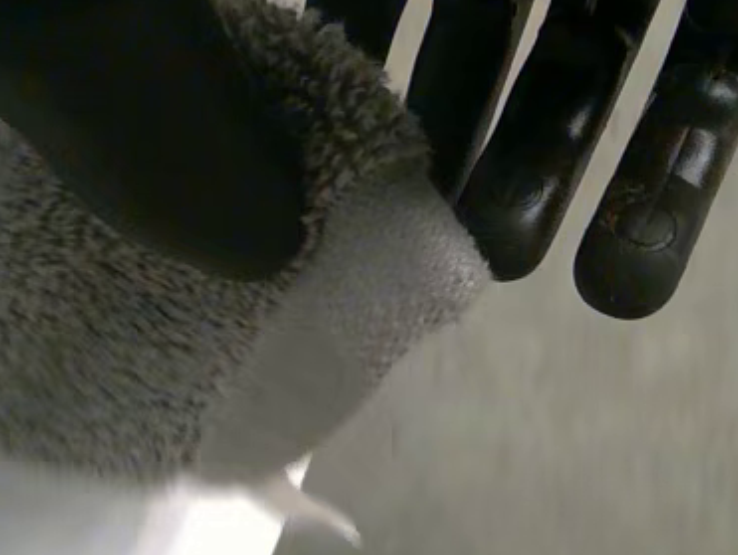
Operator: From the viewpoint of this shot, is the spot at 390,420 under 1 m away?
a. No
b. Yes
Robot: b.
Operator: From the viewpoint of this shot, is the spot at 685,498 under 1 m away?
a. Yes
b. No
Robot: a.
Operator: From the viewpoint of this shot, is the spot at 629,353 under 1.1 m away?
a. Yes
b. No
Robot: a.
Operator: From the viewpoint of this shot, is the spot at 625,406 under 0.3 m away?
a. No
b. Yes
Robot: a.
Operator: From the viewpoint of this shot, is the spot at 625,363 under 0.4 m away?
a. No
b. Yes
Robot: a.
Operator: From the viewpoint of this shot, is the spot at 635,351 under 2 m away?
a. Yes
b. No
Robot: a.
